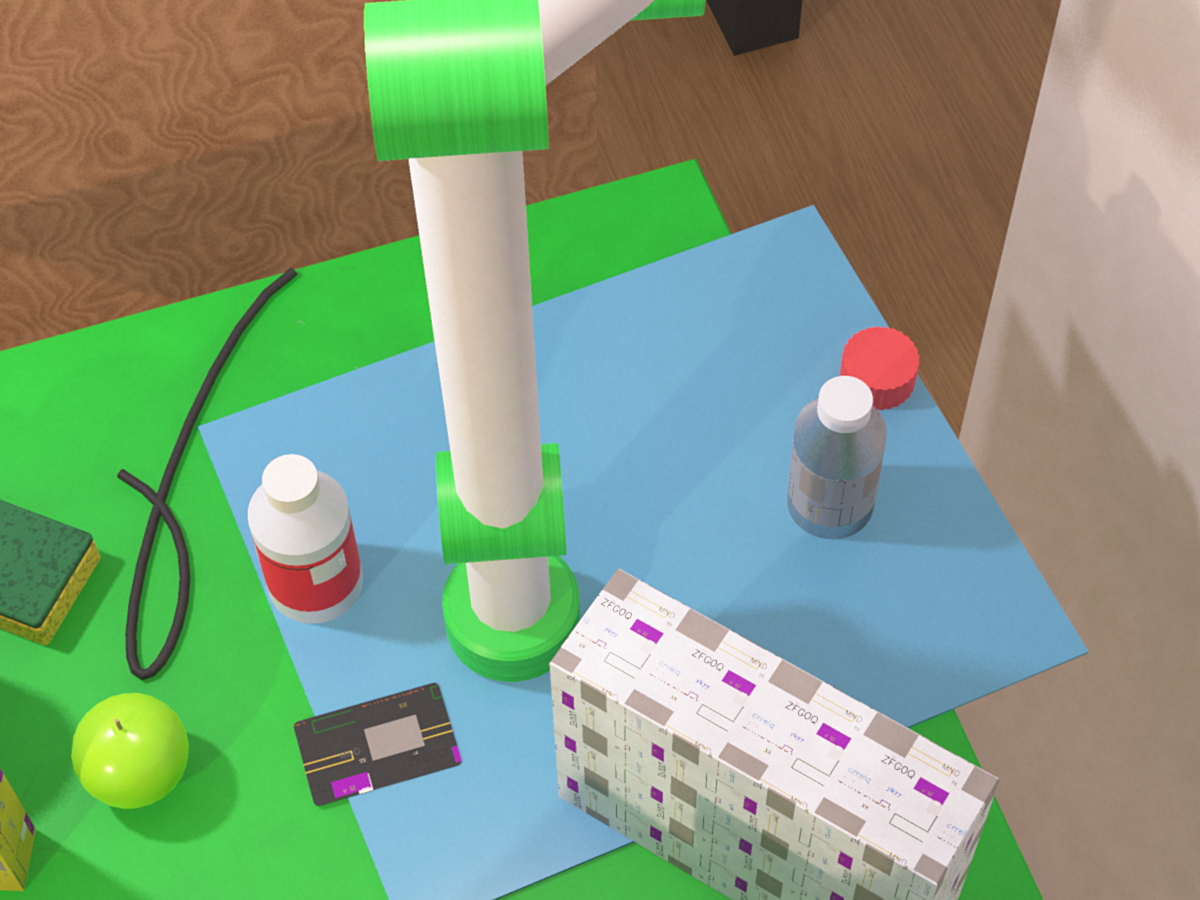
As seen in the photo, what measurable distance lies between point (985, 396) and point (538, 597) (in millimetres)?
734

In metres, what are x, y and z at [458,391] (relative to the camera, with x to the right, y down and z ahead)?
(-0.066, -0.027, 1.041)

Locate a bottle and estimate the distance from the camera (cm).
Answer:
(836, 460), 127.0 cm

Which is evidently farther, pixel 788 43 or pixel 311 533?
pixel 788 43

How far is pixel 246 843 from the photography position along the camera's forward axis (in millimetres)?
1245

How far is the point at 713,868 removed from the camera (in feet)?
3.938

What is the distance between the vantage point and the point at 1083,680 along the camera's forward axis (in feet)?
6.064

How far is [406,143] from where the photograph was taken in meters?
0.839

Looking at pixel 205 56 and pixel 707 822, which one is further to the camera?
pixel 205 56

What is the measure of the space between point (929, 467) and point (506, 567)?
0.302m

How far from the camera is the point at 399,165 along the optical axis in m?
1.793

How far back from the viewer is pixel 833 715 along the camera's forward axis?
109.4cm

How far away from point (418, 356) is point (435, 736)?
0.262 m

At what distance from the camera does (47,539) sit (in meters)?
1.317

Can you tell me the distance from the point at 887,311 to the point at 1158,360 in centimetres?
105.0

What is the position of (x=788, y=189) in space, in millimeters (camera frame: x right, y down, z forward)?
(224, -309, 2662)

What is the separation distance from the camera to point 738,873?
3.886ft

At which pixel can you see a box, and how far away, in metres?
[752,762], 1.081 metres

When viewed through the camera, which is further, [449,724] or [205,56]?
[205,56]
